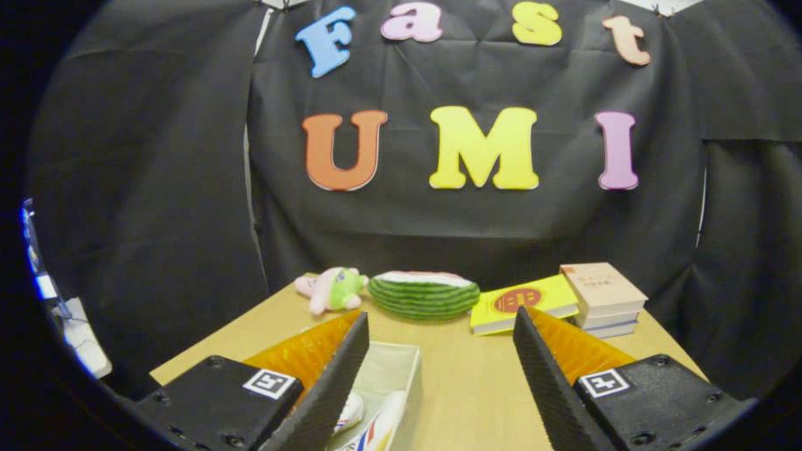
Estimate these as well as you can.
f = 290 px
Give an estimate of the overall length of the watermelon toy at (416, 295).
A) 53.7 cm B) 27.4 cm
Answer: B
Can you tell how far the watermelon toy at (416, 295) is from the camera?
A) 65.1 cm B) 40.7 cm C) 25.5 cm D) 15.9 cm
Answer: A
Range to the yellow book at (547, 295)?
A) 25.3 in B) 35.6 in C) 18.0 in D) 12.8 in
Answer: A
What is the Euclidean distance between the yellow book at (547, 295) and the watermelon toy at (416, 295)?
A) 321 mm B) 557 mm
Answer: A
